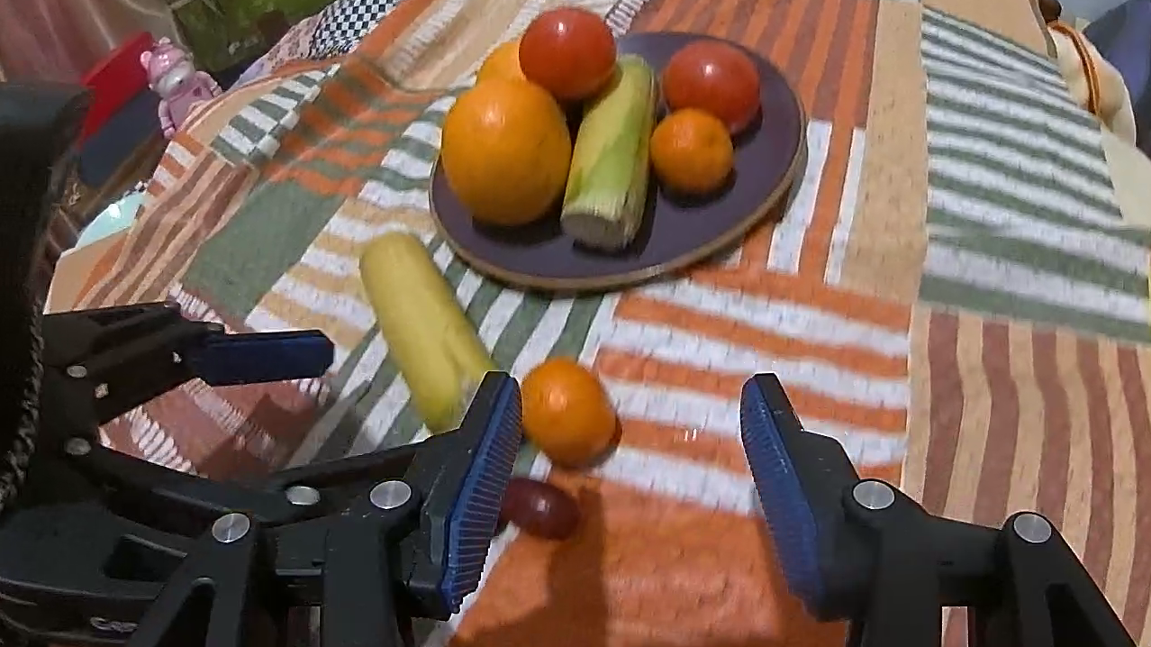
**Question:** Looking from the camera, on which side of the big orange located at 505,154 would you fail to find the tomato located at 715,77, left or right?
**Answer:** left

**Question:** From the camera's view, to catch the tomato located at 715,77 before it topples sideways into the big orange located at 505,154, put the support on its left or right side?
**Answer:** left

